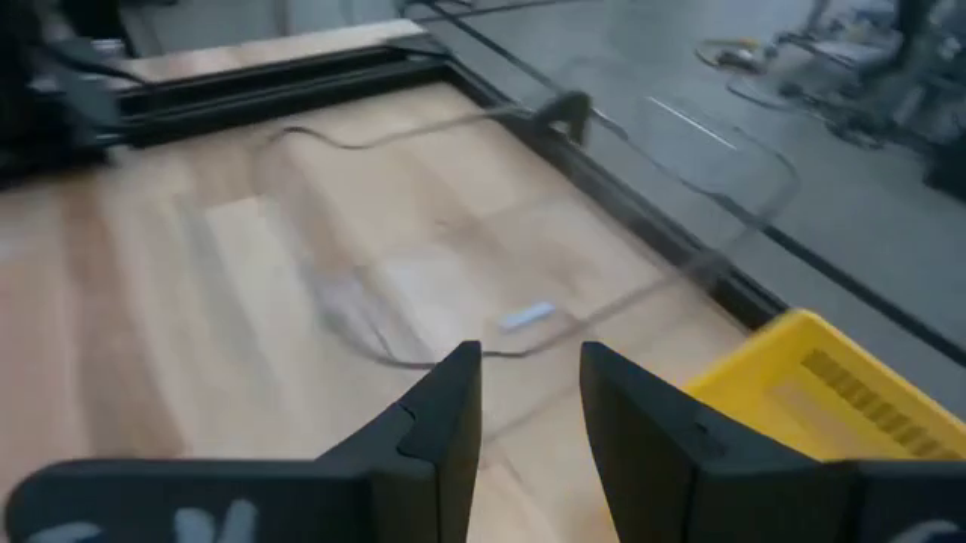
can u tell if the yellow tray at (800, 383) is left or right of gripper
Right!
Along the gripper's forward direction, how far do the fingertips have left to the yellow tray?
Looks like 5.2 in.
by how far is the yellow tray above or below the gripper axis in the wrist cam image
Offset is 3.7 in down.
